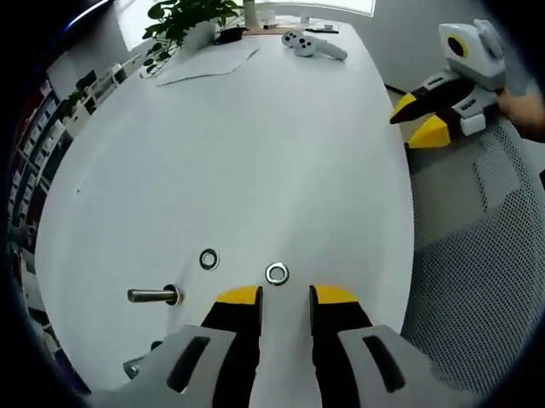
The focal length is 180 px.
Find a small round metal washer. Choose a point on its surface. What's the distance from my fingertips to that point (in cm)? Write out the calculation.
Where the fingertips would meet: at (278, 275), depth ≈ 12.4 cm
Small round metal washer: at (277, 265), depth ≈ 14.6 cm
Forward = object depth - fingertip depth = 14.6 - 12.4 = 2.2 cm
Right of the fingertips ≈ -0.2 cm
Down from the fingertips ≈ -0.1 cm
Total distance = √(forward² + right² + down²) = √(2.2² + (-0.2)² + (-0.1)²) = 2.2 cm
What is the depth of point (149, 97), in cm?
29.8
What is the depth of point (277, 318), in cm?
12.8
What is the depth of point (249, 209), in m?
0.168
